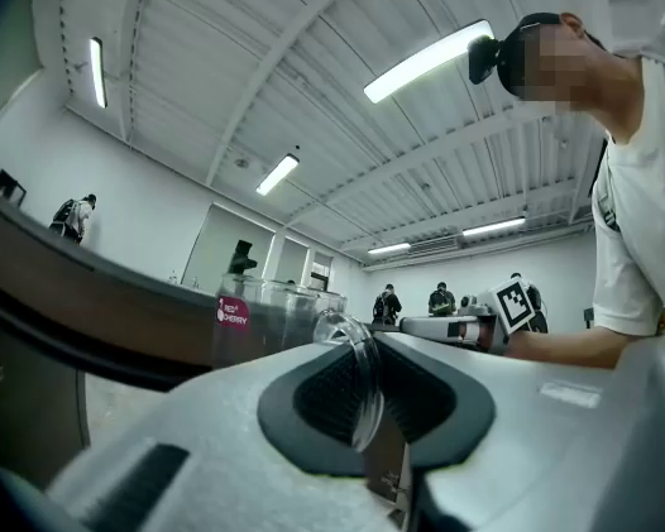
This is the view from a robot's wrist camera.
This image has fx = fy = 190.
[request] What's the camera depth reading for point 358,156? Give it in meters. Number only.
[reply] 2.4
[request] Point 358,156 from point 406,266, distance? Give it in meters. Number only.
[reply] 3.7
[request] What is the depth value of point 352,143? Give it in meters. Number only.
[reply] 2.2
